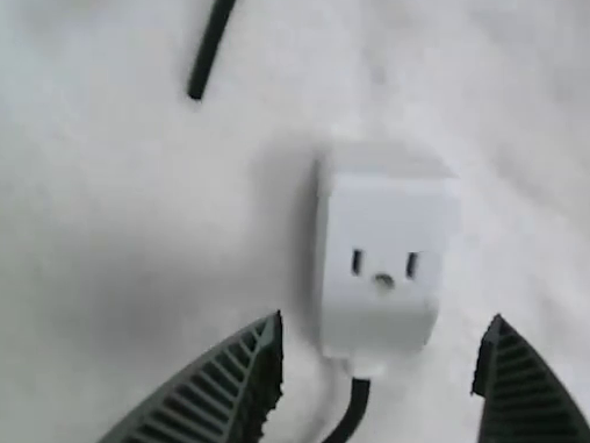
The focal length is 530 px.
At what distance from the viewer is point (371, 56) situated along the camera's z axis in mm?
106

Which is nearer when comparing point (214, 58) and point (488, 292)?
point (214, 58)

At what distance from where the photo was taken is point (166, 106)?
0.10m

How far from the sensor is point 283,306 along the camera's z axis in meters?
0.13

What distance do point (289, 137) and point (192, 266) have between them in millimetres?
37

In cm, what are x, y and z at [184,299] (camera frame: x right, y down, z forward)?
(-2.6, 1.9, 12.6)

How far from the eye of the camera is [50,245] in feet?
0.38

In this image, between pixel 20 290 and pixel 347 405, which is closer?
pixel 20 290

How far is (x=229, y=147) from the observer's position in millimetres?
110

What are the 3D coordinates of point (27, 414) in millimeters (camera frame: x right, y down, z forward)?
(-70, 51, 140)

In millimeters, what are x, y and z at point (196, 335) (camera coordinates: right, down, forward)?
(-24, 28, 132)

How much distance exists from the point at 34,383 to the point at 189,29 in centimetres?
9.6

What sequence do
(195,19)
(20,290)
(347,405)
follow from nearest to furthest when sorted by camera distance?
(195,19) → (20,290) → (347,405)

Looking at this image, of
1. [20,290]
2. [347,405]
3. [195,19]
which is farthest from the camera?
[347,405]

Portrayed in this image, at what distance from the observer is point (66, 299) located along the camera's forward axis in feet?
0.40

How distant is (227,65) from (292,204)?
0.106 ft

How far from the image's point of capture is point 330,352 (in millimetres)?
136

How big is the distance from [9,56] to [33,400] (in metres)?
0.09

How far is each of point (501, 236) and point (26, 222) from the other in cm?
10.8

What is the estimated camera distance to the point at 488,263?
13.1 centimetres

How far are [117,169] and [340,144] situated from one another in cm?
4.7

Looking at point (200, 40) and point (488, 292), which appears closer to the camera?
point (200, 40)

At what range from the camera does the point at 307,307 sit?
13.2cm
